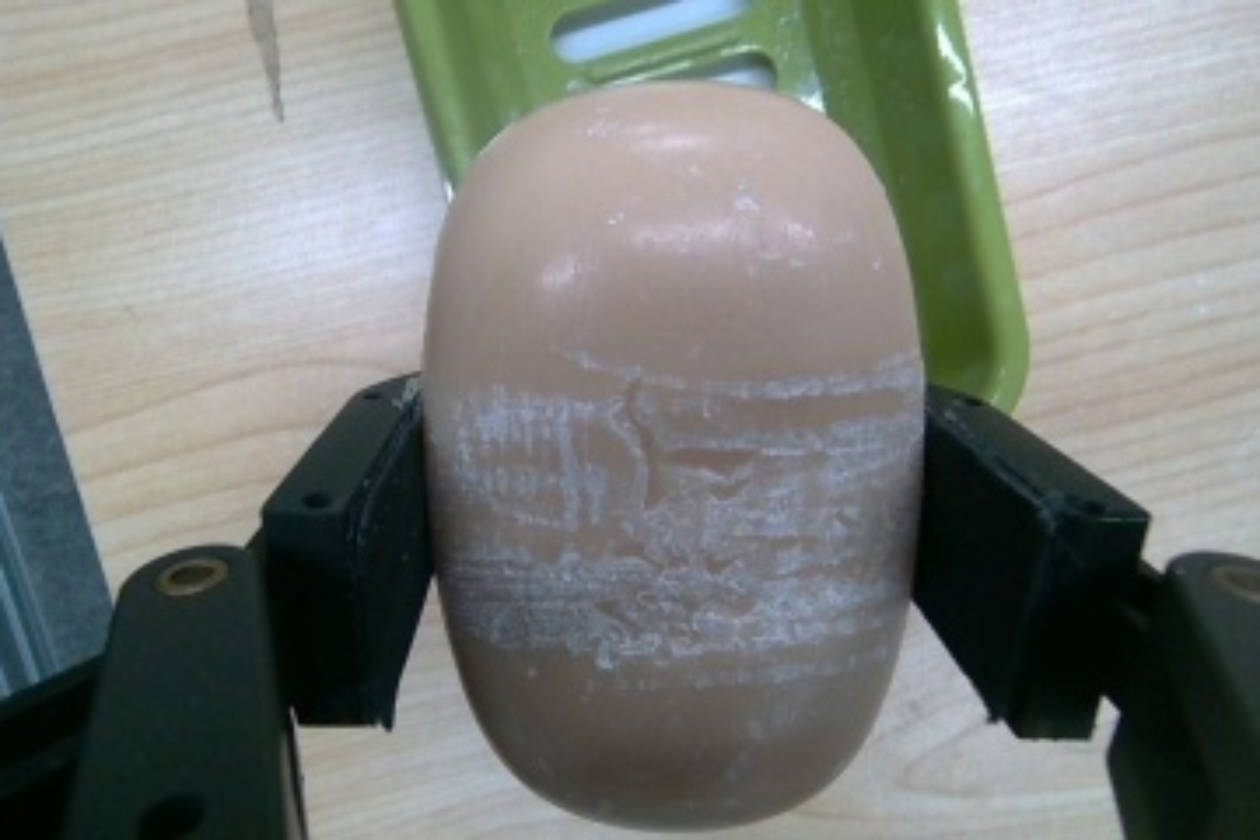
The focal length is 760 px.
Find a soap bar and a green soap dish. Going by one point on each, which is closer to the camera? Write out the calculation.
Soap bar: at (673, 369), depth ≈ 6.9 cm
Green soap dish: at (869, 61), depth ≈ 14.3 cm
Compare the depths: 6.9 < 14.3
Answer: soap bar
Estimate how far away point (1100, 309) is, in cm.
16.6
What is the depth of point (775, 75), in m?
0.157
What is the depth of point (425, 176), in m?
0.169
